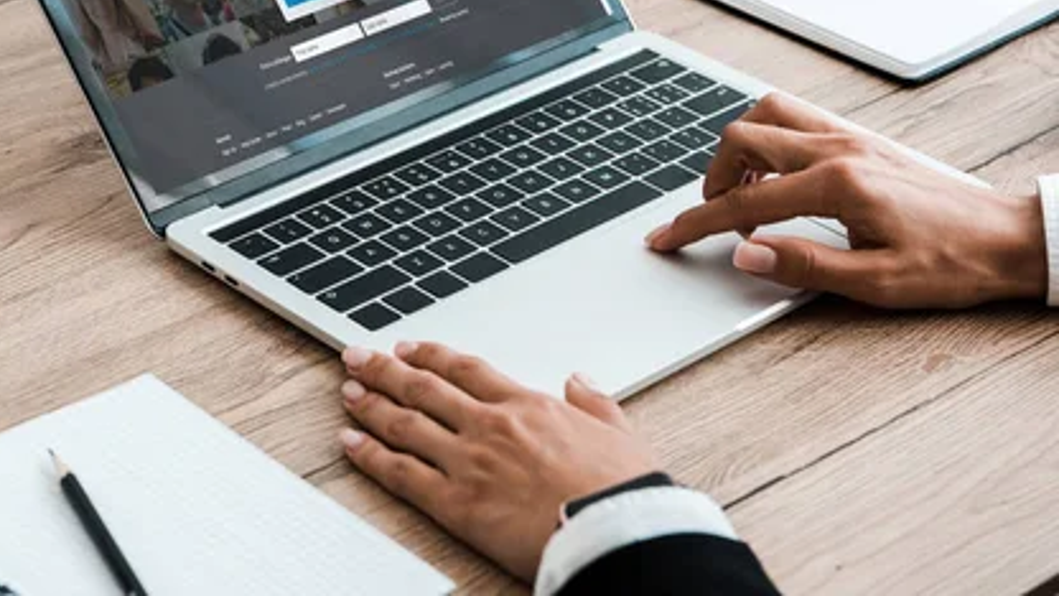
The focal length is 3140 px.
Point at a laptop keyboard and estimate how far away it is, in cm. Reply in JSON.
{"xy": [492, 189], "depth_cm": 133.1}
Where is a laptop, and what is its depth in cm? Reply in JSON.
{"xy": [367, 42], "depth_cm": 139.1}
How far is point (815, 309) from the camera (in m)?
1.27
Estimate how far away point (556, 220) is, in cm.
131.0
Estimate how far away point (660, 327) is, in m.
1.25
